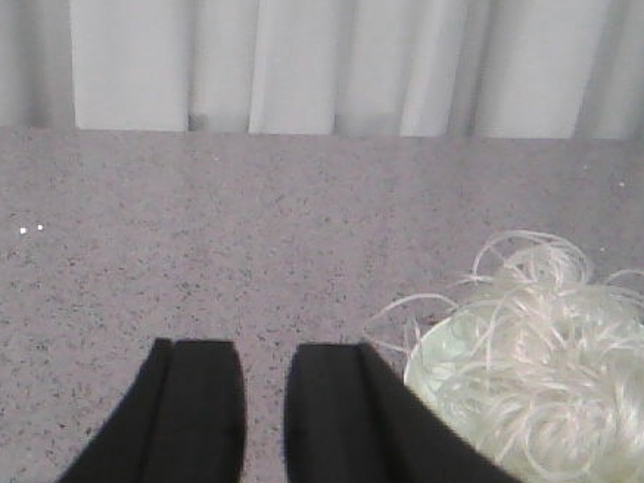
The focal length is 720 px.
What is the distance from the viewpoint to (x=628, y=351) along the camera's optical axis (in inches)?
13.48

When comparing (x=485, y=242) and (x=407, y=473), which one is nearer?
(x=407, y=473)

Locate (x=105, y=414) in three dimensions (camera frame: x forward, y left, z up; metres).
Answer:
(0.366, 0.111, -0.088)

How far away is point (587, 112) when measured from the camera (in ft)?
2.40

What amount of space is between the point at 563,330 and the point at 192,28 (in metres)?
0.43

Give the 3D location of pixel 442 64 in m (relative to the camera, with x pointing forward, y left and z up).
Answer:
(0.671, -0.110, 0.163)

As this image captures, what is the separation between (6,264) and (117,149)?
190 millimetres

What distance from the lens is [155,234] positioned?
20.19 inches

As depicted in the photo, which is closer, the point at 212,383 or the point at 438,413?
the point at 212,383

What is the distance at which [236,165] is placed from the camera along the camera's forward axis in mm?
617

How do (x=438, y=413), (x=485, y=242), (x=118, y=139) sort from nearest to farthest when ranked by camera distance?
1. (x=438, y=413)
2. (x=485, y=242)
3. (x=118, y=139)

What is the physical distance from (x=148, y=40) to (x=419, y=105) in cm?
25.8

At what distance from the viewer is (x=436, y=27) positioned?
0.65 metres

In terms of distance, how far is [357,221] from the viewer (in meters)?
0.55

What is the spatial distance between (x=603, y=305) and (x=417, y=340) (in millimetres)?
106

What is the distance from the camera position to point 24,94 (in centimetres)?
66.2

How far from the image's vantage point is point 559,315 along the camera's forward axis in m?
0.37

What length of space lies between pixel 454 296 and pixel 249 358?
0.483 feet

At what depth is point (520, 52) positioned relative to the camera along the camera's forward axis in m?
0.69

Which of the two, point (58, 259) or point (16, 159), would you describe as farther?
point (16, 159)

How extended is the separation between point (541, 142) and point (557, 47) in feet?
0.29

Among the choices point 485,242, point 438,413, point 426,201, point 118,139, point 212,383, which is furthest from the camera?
point 118,139

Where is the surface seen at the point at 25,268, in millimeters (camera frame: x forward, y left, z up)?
(466, 195, -18)
